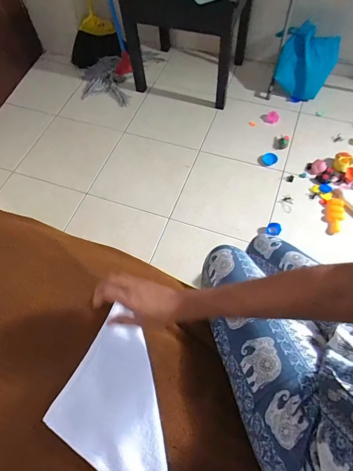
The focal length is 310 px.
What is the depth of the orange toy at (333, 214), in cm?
130.4
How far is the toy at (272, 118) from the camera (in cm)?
163.1
